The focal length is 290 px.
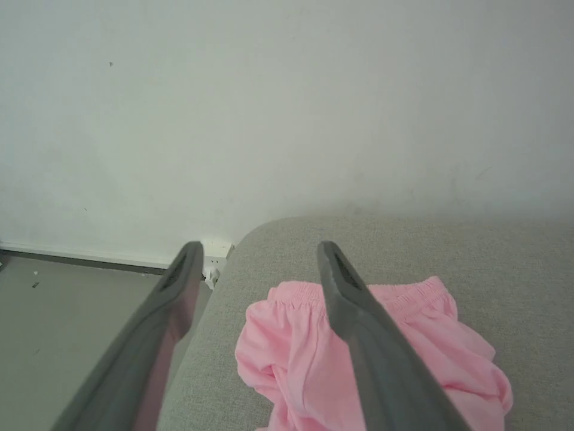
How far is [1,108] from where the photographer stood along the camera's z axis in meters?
0.564

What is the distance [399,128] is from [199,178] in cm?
37.6

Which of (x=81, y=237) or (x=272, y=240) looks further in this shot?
(x=81, y=237)

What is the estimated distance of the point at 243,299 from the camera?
337 mm

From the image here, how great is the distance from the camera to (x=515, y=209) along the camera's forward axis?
0.455 meters

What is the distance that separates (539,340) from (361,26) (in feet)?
1.141

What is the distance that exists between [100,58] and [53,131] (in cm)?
26.1

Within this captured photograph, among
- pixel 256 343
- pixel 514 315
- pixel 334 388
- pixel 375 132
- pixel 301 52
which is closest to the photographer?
pixel 334 388

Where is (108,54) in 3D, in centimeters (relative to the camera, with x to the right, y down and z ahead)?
(-27.2, -24.6, 41.9)

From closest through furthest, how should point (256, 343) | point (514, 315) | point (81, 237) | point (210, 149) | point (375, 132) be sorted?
point (256, 343), point (514, 315), point (375, 132), point (210, 149), point (81, 237)

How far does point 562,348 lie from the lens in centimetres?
23.7

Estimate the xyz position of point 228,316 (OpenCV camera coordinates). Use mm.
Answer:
(-65, 113, 324)

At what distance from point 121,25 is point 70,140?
327mm

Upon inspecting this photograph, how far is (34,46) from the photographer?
1.427ft

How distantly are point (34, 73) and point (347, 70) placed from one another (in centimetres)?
54.1

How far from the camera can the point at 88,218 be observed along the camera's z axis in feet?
2.618

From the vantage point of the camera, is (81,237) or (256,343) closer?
(256,343)

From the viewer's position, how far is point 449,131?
1.277 feet

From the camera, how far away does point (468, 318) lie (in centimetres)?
27.2

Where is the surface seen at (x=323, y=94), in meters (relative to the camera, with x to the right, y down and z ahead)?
(0.049, -0.163, 0.394)

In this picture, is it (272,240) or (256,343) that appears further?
(272,240)

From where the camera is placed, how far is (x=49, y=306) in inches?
33.59

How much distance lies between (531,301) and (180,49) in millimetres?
497
